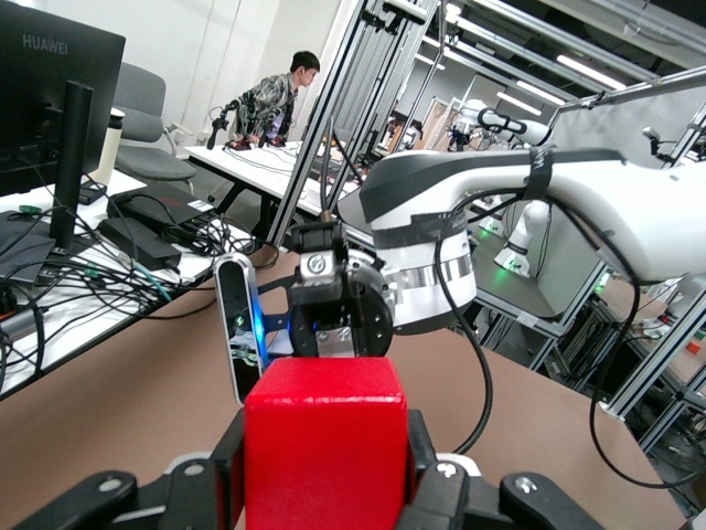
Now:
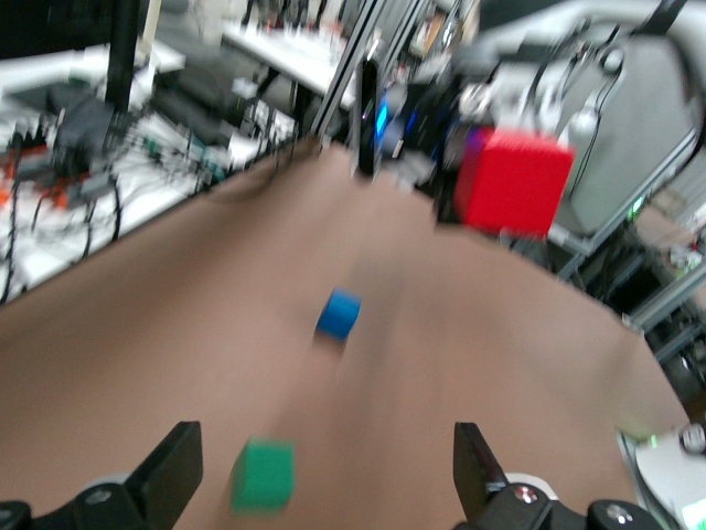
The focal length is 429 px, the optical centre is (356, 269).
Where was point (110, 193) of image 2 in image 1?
[33, 333]
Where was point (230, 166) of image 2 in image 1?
[177, 287]
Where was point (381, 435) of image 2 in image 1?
out of view
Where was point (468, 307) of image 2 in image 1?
[430, 413]
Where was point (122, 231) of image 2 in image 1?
[43, 372]
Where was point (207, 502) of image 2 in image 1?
out of view
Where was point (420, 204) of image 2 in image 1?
hidden
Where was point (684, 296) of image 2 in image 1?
[659, 371]
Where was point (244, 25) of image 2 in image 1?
[210, 148]
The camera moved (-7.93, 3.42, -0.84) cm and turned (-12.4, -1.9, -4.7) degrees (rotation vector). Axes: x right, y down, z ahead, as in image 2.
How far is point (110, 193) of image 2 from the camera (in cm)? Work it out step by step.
In image 1: (33, 333)
Lens distortion: small
Corrected for the turn = (33, 333) rotated by (12.4, 1.9, 4.7) degrees = (55, 214)
Disparity in x = 55 − 110 = -55 px
Pixels from centre = 55 − 356 = -301 px
Depth = (focal length × move right − pixels from centre × move ahead) / disparity = (429 × (-7.93) − (-301) × (-0.84)) / (-55) = (-3401.97 − 252.84) / (-55) = -3654.81 / (-55) = 66.5 cm
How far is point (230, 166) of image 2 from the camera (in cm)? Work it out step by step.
In image 1: (177, 287)
Lens distortion: small
Corrected for the turn = (177, 287) rotated by (12.4, 1.9, 4.7) degrees = (193, 179)
Disparity in x = 193 − 230 = -37 px
Pixels from centre = 193 − 356 = -163 px
Depth = (focal length × move right − pixels from centre × move ahead) / disparity = (429 × (-7.93) − (-163) × (-0.84)) / (-37) = (-3401.97 − 136.92) / (-37) = -3538.89 / (-37) = 95.6 cm
